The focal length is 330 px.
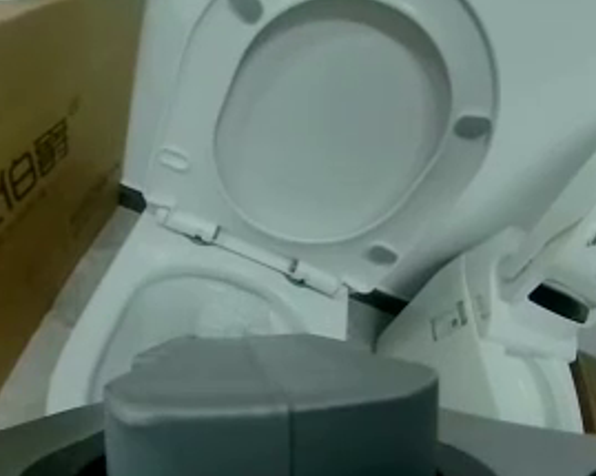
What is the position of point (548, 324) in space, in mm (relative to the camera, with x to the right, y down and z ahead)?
(573, 200, 681)

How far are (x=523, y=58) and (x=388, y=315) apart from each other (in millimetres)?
838

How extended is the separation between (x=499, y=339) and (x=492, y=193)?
336 mm

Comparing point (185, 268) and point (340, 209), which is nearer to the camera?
point (340, 209)

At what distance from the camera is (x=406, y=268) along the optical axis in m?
0.96

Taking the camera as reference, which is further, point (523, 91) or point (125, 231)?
point (125, 231)

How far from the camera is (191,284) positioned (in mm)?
502

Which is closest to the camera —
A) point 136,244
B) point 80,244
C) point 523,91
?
point 136,244

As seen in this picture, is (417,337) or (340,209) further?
(417,337)

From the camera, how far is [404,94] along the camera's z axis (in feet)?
1.10

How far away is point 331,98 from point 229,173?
152 millimetres

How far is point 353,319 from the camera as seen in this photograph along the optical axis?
1.05 metres

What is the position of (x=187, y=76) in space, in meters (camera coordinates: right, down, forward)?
(-0.114, -0.171, 0.316)

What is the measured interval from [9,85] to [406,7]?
432 millimetres

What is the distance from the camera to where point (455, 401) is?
645 millimetres

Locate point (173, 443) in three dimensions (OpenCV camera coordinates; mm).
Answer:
(-27, 47, 66)

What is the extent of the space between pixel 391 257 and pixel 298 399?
0.40 meters

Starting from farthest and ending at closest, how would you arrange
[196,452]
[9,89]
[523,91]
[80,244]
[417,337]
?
1. [417,337]
2. [80,244]
3. [523,91]
4. [9,89]
5. [196,452]

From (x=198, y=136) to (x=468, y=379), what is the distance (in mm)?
672

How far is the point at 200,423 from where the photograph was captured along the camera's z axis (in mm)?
68

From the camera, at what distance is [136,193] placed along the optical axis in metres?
0.85

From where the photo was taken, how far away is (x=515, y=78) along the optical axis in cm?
56.6

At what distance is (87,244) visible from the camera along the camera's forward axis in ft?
2.44
